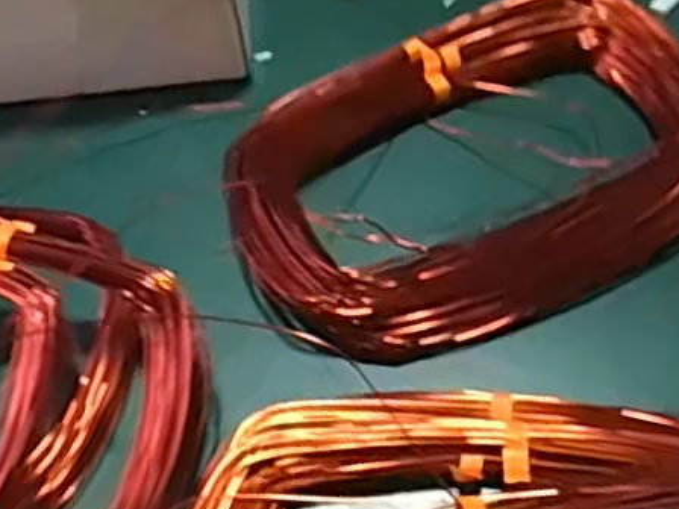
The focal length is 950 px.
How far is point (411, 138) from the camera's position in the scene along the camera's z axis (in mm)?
362

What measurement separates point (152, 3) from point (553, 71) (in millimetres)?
152

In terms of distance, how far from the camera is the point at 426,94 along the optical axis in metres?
0.36

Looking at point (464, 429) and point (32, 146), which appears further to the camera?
point (32, 146)

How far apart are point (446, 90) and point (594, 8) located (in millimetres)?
63

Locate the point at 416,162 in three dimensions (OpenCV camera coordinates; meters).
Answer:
(0.029, -0.035, 0.359)

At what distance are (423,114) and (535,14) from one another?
2.24 inches

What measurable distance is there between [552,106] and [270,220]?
0.12 meters

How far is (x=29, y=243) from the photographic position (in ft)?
0.98

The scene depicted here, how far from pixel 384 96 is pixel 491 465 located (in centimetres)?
14.4

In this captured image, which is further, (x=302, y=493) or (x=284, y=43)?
(x=284, y=43)

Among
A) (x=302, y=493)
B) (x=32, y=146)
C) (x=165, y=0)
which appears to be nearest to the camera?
(x=302, y=493)

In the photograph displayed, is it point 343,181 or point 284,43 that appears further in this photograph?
point 284,43

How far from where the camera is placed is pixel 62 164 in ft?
1.29

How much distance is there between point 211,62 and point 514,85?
0.12 meters

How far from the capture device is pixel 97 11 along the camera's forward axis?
34.6 centimetres

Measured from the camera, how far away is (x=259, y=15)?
401 mm

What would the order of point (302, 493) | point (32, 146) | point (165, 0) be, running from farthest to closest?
point (32, 146) > point (165, 0) > point (302, 493)

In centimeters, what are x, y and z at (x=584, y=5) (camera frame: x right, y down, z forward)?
(9.2, -9.3, 35.1)

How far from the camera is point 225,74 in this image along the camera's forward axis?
14.96 inches

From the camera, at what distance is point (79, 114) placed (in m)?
0.39

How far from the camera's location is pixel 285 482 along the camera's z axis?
0.28m

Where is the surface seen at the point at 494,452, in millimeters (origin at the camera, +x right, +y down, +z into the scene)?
(46, 58, 278)
